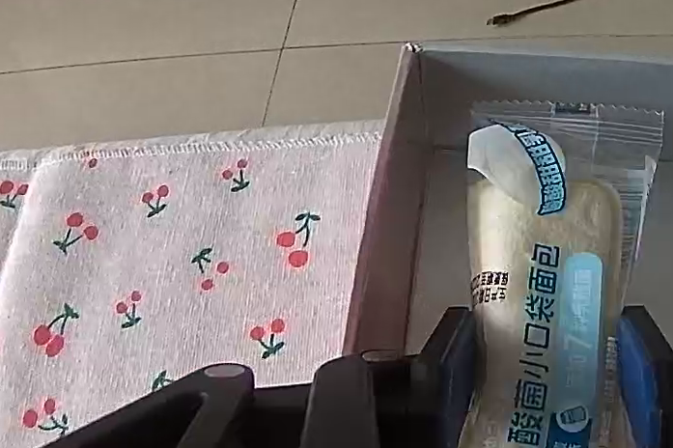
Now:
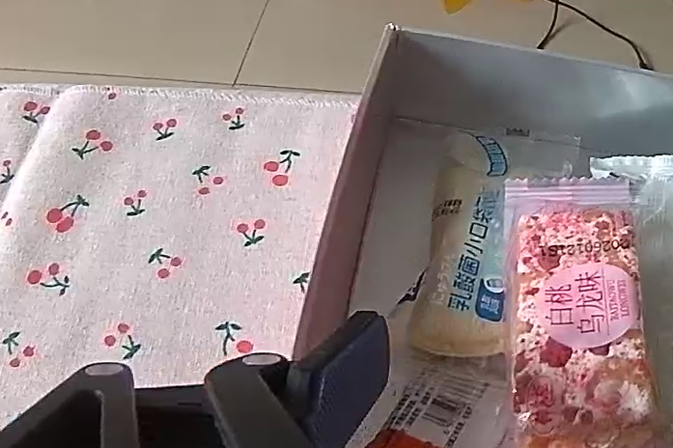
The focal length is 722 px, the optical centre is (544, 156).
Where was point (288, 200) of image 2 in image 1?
[309, 285]
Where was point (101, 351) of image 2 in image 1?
out of view
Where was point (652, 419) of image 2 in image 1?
out of view
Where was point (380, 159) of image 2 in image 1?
[419, 221]
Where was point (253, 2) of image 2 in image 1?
out of view
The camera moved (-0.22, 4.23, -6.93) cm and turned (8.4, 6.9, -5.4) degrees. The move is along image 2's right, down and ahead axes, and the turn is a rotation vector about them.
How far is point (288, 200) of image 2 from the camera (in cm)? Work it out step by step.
Same point in image 1: (309, 285)
Lens distortion: too large to triangulate
Depth ≈ 25.3 cm
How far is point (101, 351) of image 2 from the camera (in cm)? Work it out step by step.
Same point in image 1: out of view, so can't triangulate
Depth ≈ 19.2 cm
